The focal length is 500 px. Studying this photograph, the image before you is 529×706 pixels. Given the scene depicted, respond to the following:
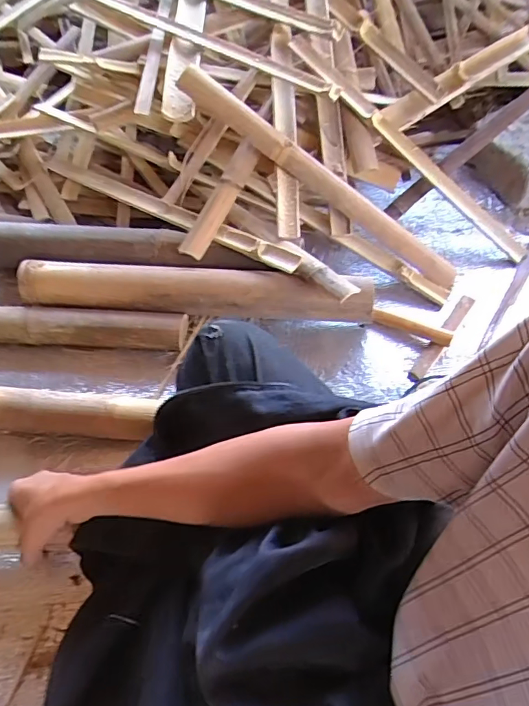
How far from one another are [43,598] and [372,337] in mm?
555

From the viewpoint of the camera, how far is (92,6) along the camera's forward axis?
854 mm

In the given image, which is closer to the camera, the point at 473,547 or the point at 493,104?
the point at 473,547

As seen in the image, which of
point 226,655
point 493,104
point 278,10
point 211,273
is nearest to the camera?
point 226,655

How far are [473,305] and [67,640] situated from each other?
69.8cm

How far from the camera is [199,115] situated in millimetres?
838

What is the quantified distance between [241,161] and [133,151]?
0.648 ft

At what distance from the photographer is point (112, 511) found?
0.510 metres

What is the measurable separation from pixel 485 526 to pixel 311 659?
0.545 ft

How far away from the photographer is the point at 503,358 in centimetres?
30.9

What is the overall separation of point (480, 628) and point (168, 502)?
27.7cm

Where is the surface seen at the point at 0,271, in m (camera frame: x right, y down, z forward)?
(-0.426, -0.132, 0.813)

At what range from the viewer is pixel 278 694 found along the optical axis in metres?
0.356

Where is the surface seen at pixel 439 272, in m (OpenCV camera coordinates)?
(0.290, -0.133, 0.820)

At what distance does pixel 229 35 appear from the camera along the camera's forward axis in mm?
884

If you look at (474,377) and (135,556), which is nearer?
(474,377)

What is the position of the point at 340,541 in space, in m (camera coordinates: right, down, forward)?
(0.063, 0.157, 0.411)

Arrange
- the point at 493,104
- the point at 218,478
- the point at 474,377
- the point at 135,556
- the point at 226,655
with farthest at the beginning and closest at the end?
the point at 493,104
the point at 135,556
the point at 218,478
the point at 226,655
the point at 474,377

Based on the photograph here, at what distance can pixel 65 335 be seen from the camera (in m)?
0.731

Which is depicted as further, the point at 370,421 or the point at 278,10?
the point at 278,10

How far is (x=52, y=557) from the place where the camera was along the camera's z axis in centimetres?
60.4

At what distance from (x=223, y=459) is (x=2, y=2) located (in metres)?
1.092

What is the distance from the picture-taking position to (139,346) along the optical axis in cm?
73.3
